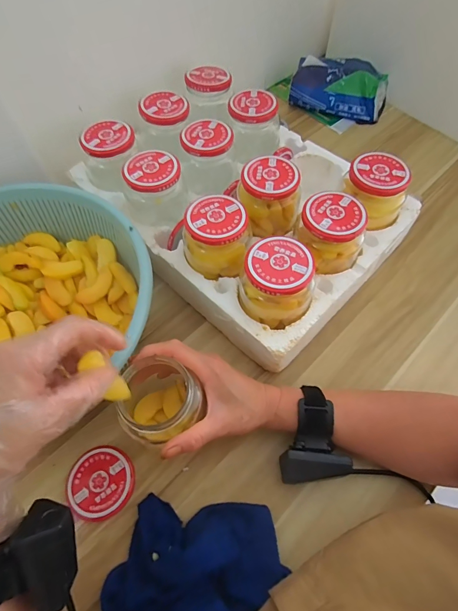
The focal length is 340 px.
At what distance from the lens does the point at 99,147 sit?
45.3cm

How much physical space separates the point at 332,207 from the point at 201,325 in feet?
0.723

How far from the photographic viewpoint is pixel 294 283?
1.117 ft

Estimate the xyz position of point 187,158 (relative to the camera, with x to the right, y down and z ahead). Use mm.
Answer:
(-60, -210, 494)

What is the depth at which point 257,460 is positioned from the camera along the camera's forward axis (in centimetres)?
38.2

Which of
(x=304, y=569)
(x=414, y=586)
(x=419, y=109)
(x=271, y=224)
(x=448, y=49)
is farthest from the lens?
(x=419, y=109)

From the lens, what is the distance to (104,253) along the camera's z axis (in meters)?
0.442

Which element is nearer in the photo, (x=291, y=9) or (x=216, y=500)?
(x=216, y=500)

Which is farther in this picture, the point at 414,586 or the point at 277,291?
the point at 277,291

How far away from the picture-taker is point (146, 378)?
0.397 m

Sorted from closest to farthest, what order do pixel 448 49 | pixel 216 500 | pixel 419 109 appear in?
1. pixel 216 500
2. pixel 448 49
3. pixel 419 109

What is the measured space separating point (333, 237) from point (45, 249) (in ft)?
1.211

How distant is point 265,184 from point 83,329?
10.70 inches

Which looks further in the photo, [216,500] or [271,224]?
[271,224]

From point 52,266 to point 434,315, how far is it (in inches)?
20.12

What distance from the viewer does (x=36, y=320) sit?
0.437 metres

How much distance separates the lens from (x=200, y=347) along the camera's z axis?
443 millimetres

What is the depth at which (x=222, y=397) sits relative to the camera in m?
0.335

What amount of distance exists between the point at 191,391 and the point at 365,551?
0.183m

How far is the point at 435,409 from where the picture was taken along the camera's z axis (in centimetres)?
34.3

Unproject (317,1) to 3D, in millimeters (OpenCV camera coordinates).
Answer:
(166, -572, 650)

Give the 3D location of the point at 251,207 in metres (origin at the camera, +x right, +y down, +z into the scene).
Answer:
(0.028, -0.126, 0.442)

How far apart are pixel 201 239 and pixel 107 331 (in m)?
0.158
